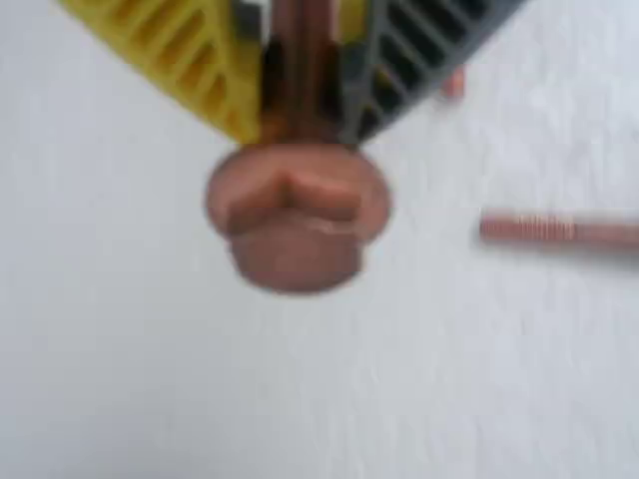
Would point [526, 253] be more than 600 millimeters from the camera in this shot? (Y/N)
N.
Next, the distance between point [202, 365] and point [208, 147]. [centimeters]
Approximately 14.7 centimeters.
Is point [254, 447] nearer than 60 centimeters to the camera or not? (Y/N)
Y.
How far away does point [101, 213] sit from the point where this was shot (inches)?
Approximately 12.0 inches.
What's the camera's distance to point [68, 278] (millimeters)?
Approximately 299 millimeters.
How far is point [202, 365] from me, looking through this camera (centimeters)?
Approximately 29.9 centimeters.
